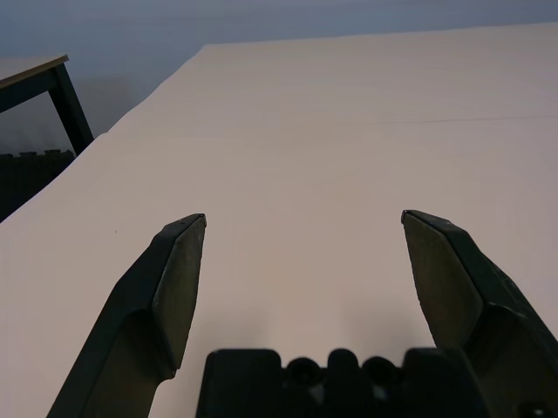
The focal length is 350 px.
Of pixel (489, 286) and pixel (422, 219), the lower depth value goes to pixel (489, 286).
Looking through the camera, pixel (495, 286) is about 77 mm away.
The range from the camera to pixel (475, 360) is 81 mm.
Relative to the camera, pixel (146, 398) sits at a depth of 79 mm.
